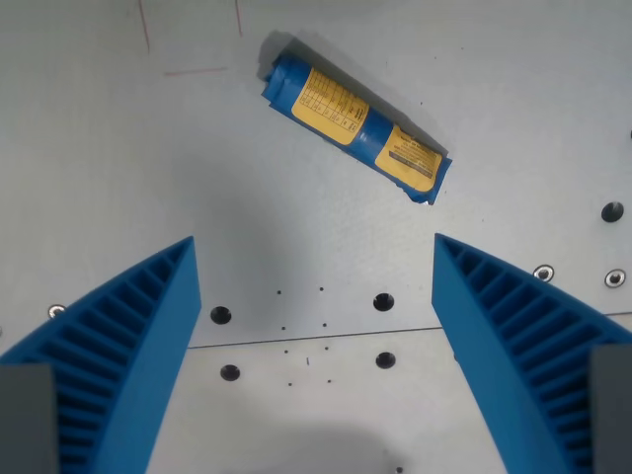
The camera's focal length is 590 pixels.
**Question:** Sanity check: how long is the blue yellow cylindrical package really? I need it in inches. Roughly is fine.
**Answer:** 6 in

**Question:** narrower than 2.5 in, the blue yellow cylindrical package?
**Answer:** yes

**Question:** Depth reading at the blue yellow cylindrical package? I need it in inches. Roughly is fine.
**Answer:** 16 in

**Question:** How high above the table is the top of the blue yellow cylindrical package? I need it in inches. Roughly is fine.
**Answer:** 1 in

